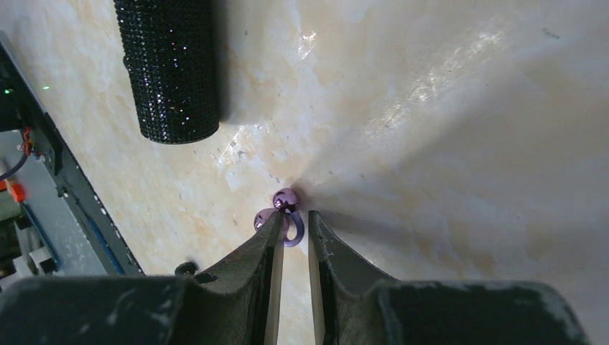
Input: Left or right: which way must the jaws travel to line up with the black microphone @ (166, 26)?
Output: From what I can see, left.
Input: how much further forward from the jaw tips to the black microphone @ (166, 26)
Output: Roughly 47 millimetres.
